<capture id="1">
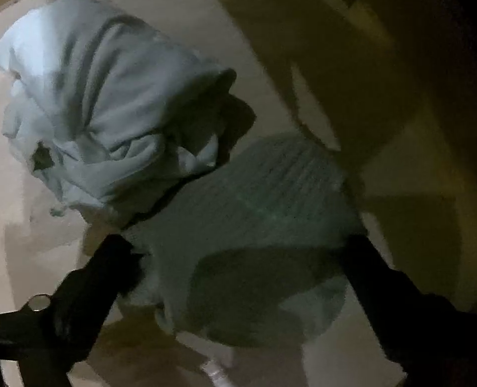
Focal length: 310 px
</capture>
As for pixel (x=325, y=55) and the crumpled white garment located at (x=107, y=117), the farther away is pixel (x=325, y=55).
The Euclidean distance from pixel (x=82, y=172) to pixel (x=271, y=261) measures 3 in.
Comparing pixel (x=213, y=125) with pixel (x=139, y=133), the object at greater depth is pixel (x=213, y=125).
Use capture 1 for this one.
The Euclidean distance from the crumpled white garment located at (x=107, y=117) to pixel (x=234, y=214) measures 2 in.
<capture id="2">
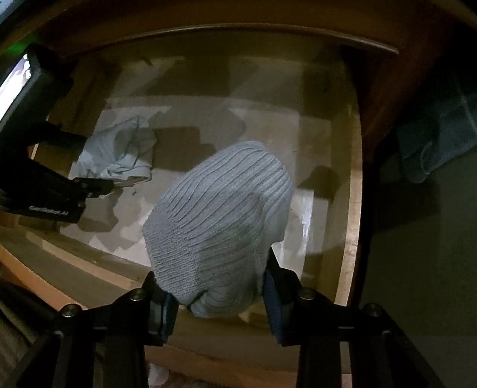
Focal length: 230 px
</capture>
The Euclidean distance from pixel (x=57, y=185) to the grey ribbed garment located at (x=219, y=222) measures 6 in.
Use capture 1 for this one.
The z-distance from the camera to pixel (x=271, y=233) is 4 in.
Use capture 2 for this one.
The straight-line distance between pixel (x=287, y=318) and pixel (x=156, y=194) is 8 in.
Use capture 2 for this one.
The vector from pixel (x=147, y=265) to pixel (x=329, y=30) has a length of 10 in.
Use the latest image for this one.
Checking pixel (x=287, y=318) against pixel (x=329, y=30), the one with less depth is pixel (x=287, y=318).
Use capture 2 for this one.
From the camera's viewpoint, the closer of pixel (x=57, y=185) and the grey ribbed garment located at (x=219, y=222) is the grey ribbed garment located at (x=219, y=222).
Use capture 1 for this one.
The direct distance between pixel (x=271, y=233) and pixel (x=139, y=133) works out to 2 in.
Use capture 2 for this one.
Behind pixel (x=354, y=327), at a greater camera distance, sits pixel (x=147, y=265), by 6 in.
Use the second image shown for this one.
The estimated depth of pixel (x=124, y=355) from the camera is 2 in.
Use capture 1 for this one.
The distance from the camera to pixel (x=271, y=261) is 4 in.
